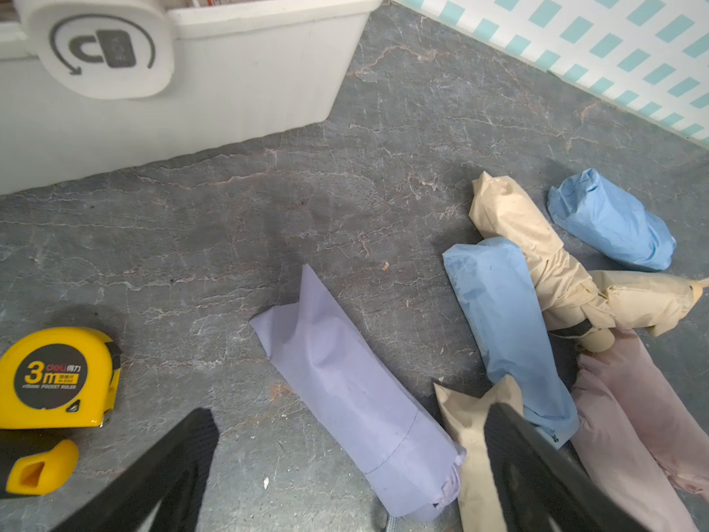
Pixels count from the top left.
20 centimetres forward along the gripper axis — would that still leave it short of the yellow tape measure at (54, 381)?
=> No
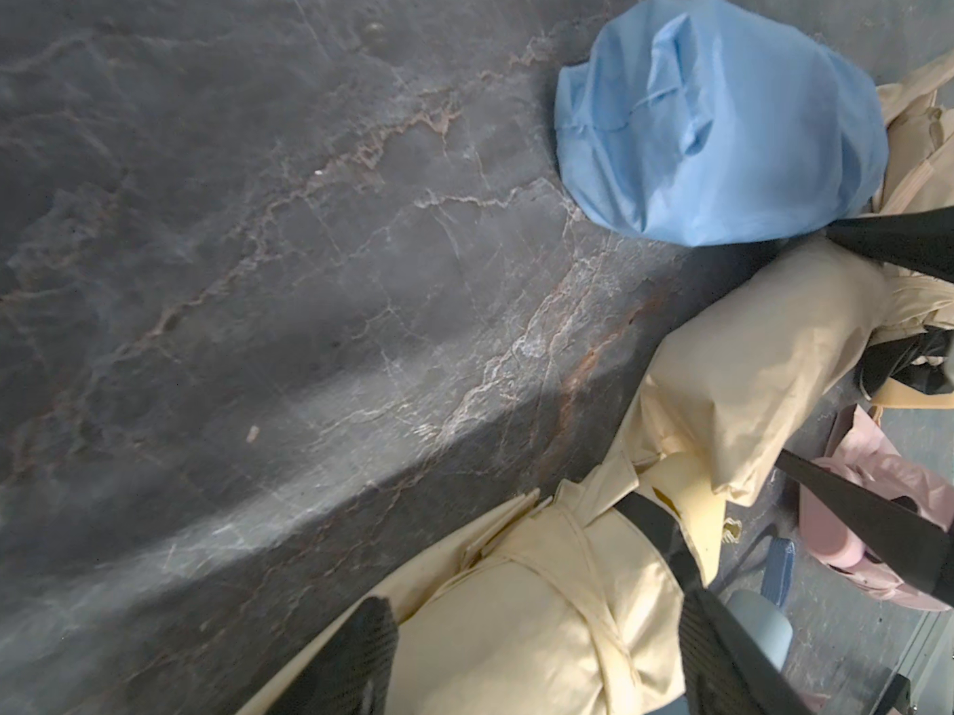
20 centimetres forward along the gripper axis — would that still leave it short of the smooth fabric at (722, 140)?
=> No
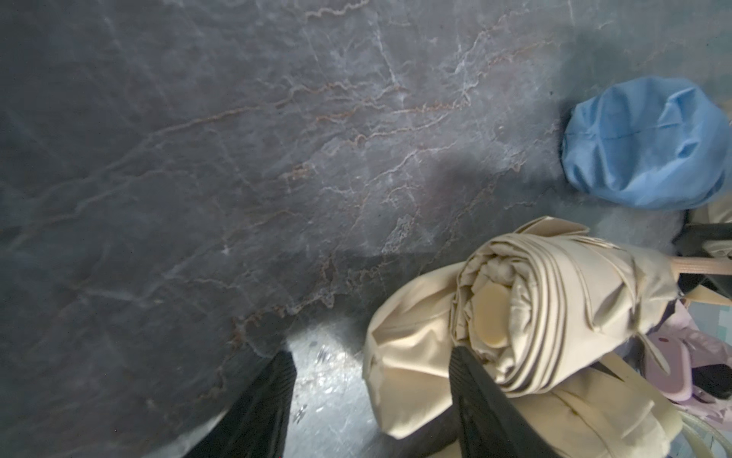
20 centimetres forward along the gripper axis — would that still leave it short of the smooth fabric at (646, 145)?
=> No
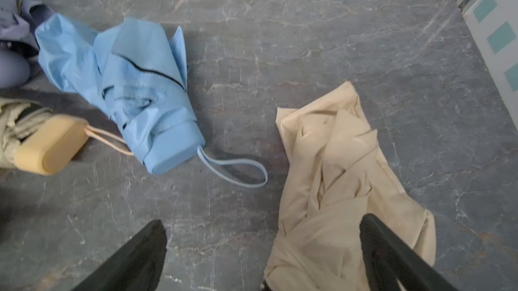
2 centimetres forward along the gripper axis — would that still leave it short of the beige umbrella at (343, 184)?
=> Yes
